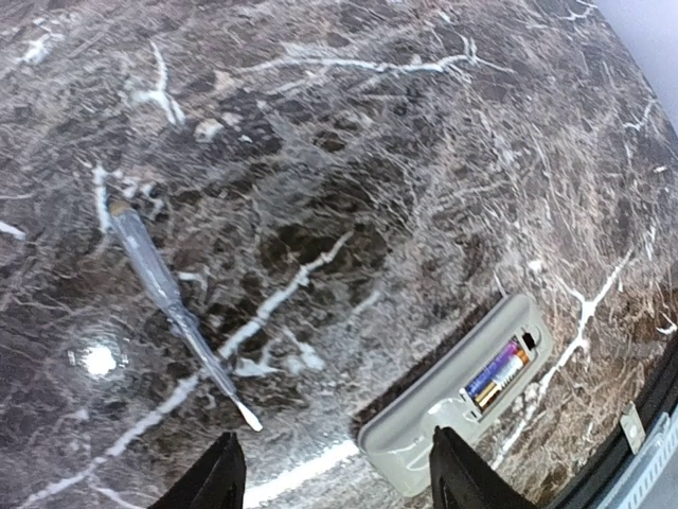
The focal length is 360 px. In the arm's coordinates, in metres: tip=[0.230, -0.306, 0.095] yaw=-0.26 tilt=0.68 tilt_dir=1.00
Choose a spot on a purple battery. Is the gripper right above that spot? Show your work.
Purple battery: at (500, 361)
Going straight down, the gripper lands at: (297, 400)
Error right in the image ≈ 0.109 m
Error up in the image ≈ 0.014 m
Image right, in the arm's axes = (cos(yaw), sin(yaw)) = (cos(-0.26), sin(-0.26)) = (0.966, -0.257)
Image up, in the arm's axes = (-sin(yaw), cos(yaw)) = (0.257, 0.966)
Move = error right × image right + error up × image up = 0.109 × (0.966, -0.257) + 0.014 × (0.257, 0.966) = (0.109, -0.014) m
Goal = tip + move = (0.230, -0.306) + (0.109, -0.014) = (0.339, -0.320) m
Length of the move = √(0.109² + (-0.014)²) = 0.110 m
Lined up (within 0.02 m)? 0.110 ≥ 0.02, so no
